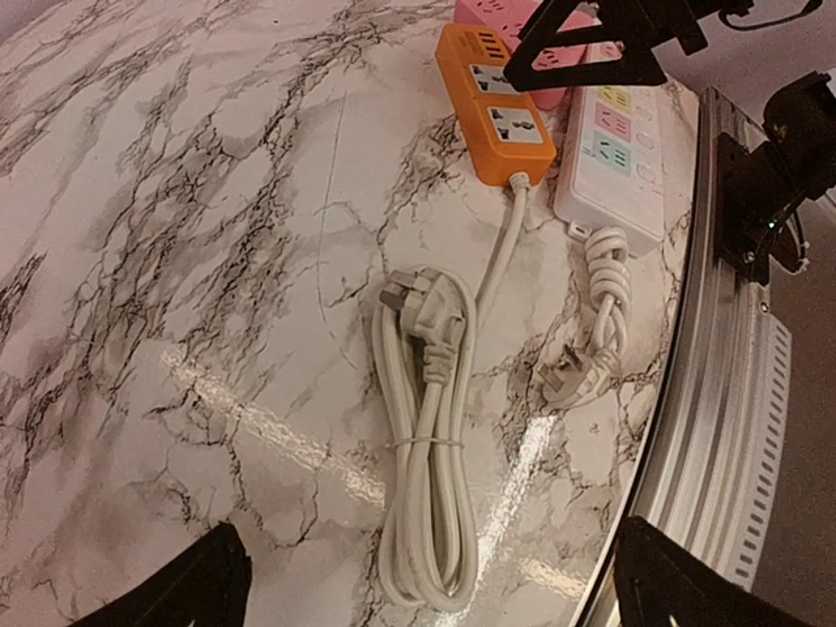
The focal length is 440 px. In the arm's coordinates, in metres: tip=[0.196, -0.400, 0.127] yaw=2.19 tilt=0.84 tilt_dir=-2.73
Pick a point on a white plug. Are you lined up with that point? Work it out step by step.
White plug: at (430, 312)
Going straight down, the gripper lands at: (376, 521)
Gap right in the image ≈ 0.020 m
Gap up in the image ≈ 0.097 m
Image right, in the arm's axes = (cos(yaw), sin(yaw)) = (cos(2.19), sin(2.19)) = (-0.580, 0.814)
Image up, in the arm's axes = (-sin(yaw), cos(yaw)) = (-0.814, -0.580)
Move = gap right · image right + gap up · image up = 0.020 · (-0.580, 0.814) + 0.097 · (-0.814, -0.580) = (-0.091, -0.040) m
New position = tip + move = (0.196, -0.400) + (-0.091, -0.040) = (0.105, -0.440) m
Length of the move = √((-0.091)² + (-0.040)²) = 0.099 m
Lined up (within 0.02 m)? 0.099 ≥ 0.02, so no
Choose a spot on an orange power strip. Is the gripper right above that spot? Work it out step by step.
Orange power strip: at (494, 98)
Going straight down, the gripper lands at: (376, 521)
Gap right in the image ≈ 0.069 m
Gap up in the image ≈ 0.266 m
Image right, in the arm's axes = (cos(yaw), sin(yaw)) = (cos(2.19), sin(2.19)) = (-0.580, 0.814)
Image up, in the arm's axes = (-sin(yaw), cos(yaw)) = (-0.814, -0.580)
Move = gap right · image right + gap up · image up = 0.069 · (-0.580, 0.814) + 0.266 · (-0.814, -0.580) = (-0.257, -0.098) m
New position = tip + move = (0.196, -0.400) + (-0.257, -0.098) = (-0.061, -0.498) m
Length of the move = √((-0.257)² + (-0.098)²) = 0.275 m
Lined up (within 0.02 m)? 0.275 ≥ 0.02, so no
